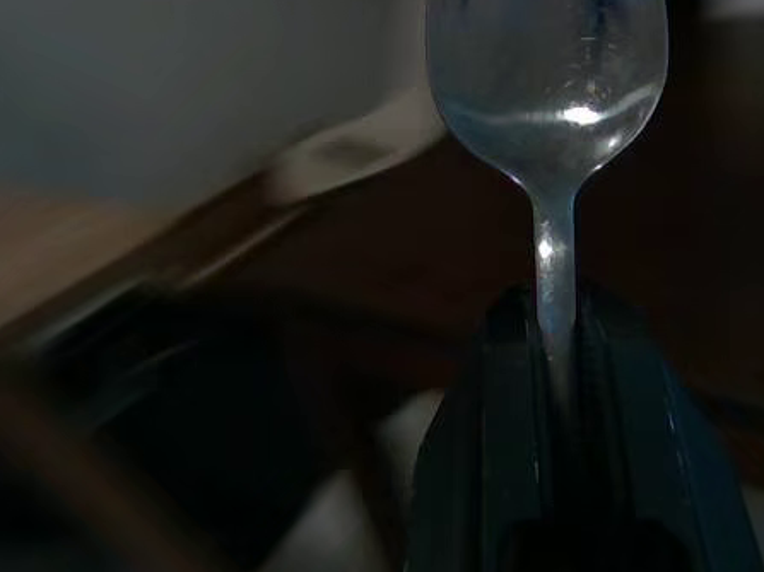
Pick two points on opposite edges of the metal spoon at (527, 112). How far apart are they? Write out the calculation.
Real span ≈ 3.7 cm
Opposite edges: (438, 112), (653, 112)
Apparent span = 653 − 438 = 215 px
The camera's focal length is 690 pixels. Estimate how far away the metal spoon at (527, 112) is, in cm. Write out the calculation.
Depth = focal length × real span ÷ apparent span = 690 × 3.7 ÷ 215 = 11.9 cm
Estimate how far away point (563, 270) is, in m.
0.10
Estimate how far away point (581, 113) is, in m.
0.11
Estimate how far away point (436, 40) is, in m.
0.12
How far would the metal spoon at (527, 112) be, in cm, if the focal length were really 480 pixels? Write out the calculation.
Depth = focal length × real span ÷ apparent span = 480 × 3.7 ÷ 215 = 8.3 cm
